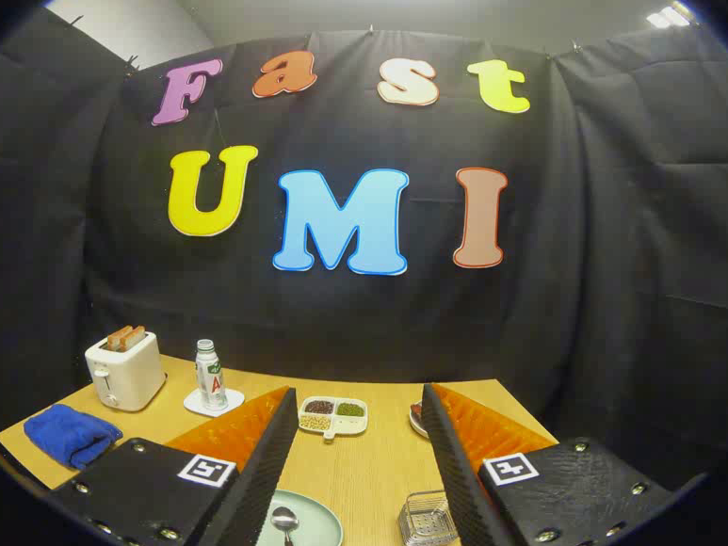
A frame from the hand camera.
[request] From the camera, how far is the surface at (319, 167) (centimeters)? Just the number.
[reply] 79.1
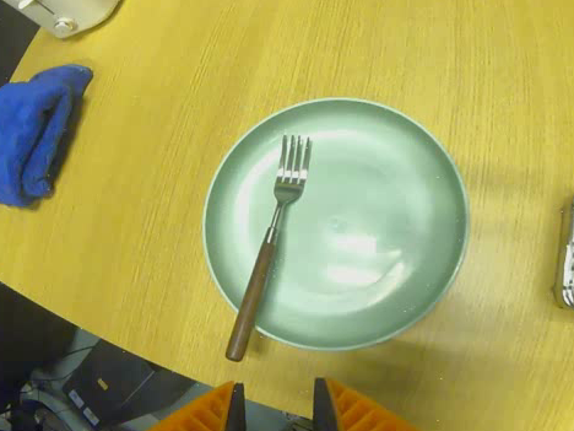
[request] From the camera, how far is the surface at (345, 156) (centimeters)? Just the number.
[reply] 32.3
